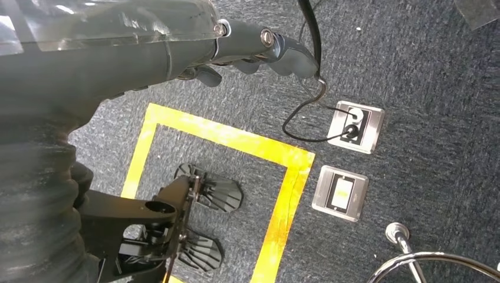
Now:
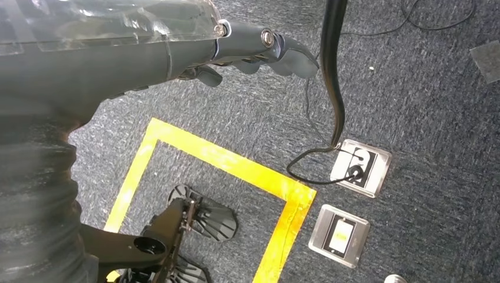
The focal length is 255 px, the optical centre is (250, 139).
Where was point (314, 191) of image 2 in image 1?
[313, 154]
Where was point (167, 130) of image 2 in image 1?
[165, 113]
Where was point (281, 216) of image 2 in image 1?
[283, 181]
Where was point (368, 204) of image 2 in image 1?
[365, 161]
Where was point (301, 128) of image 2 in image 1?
[295, 96]
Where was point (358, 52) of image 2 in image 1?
[344, 14]
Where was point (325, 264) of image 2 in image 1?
[329, 221]
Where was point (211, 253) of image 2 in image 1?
[220, 225]
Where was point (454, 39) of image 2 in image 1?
out of view
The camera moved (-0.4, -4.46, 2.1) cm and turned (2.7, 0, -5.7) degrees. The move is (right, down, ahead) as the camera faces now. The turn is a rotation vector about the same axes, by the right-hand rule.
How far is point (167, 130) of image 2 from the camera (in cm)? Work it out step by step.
In image 1: (165, 113)
Lens distortion: small
Without the rotation = (165, 113) rotated by (-2.7, 0, 5.7) degrees = (168, 117)
Parallax in y = 117 - 130 = -13 px
Pixels from centre = 117 - 139 = -22 px
Depth = (focal length · move down - pixels from centre · move ahead) / parallax = (255 · (-4.46) - (-22) · 2.1) / (-13) = (-1137.3 - (-46.2)) / (-13) = -1091.1 / (-13) = 83.9 cm
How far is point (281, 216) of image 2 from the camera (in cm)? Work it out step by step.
In image 1: (283, 181)
Lens distortion: small
Without the rotation = (283, 181) rotated by (-2.7, 0, 5.7) degrees = (278, 197)
Parallax in y = 197 - 216 = -19 px
Pixels from centre = 197 - 139 = 58 px
Depth = (focal length · move down - pixels from centre · move ahead) / parallax = (255 · (-4.46) - 58 · 2.1) / (-19) = (-1137.3 - 121.8) / (-19) = -1259.1 / (-19) = 66.3 cm
